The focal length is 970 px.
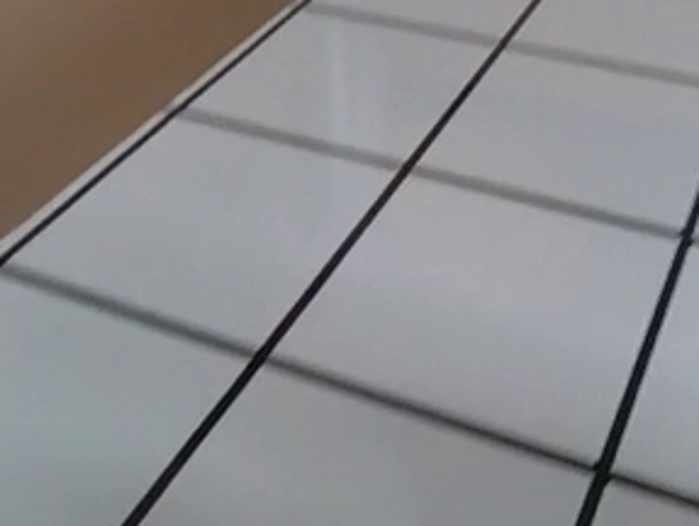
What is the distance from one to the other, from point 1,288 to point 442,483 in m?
0.16

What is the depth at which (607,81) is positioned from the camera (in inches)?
15.07

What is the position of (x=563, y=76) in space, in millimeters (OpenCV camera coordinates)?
(88, -77, 388)

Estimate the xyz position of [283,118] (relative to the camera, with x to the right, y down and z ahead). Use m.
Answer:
(-0.025, -0.057, 0.378)

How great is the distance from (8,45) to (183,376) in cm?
15.8

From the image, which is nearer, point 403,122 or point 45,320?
point 45,320

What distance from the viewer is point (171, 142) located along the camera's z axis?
14.54 inches

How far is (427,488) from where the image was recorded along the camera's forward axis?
24.2 centimetres

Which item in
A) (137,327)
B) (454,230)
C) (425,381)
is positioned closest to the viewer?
(425,381)

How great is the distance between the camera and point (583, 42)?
0.41m

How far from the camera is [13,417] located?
0.27 meters

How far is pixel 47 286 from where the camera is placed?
0.31 m

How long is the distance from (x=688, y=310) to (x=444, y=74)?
15.9 cm

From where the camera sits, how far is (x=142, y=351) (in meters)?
0.28

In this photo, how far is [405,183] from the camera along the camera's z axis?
339 mm

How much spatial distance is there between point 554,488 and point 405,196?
0.418ft

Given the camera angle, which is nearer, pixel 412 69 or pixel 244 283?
pixel 244 283

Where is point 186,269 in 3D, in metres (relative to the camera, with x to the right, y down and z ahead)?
(-0.051, 0.002, 0.312)

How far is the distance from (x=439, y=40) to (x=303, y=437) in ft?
0.73

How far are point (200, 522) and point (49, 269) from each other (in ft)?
0.38

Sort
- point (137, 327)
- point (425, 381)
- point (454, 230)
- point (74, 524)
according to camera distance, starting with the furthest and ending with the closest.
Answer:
point (454, 230) > point (137, 327) > point (425, 381) > point (74, 524)

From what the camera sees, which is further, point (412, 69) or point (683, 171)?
point (412, 69)

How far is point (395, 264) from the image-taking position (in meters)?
0.31
